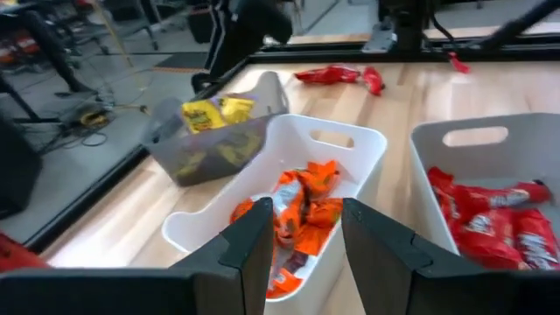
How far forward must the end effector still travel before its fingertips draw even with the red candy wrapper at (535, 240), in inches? 3.8 in
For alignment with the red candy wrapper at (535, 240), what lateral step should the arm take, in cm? right 19.7 cm
